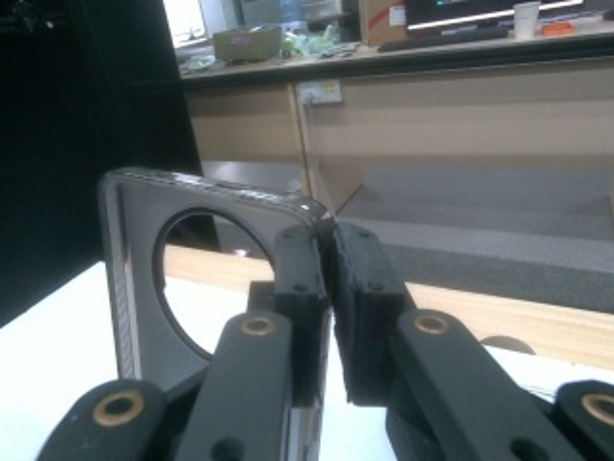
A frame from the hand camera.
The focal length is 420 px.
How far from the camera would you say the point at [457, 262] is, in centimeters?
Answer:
160.8 centimeters
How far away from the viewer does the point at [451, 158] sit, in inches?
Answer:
61.2 inches
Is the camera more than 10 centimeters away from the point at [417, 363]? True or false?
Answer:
false
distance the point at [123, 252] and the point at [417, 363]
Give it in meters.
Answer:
0.146 meters
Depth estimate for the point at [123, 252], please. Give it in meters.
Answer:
0.174 meters
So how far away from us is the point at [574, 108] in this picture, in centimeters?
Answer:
132.0 centimeters
